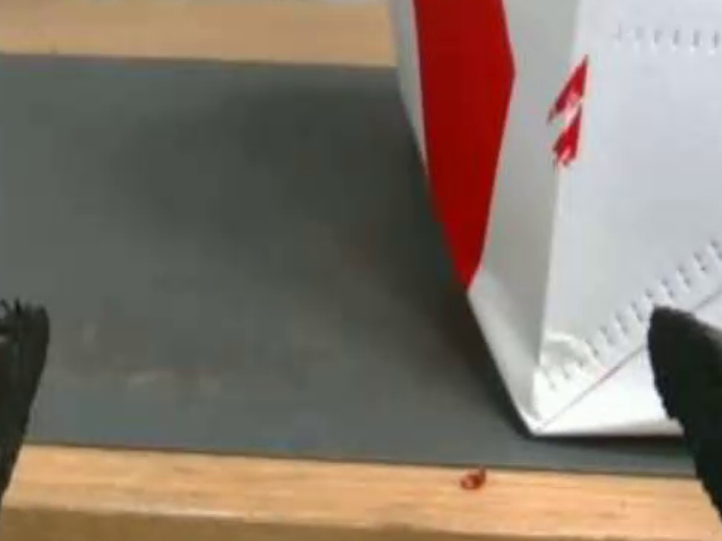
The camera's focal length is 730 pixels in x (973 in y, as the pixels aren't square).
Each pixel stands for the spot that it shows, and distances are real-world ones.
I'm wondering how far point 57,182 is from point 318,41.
They're about 30.2 centimetres apart.

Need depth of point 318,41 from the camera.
The camera is 64.3 centimetres from point 318,41.

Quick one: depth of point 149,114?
About 48.0 centimetres.

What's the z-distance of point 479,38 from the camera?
24.8 centimetres or so.

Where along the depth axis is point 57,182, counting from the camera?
Looks like 39.5 centimetres.

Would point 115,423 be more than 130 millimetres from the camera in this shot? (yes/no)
Yes.

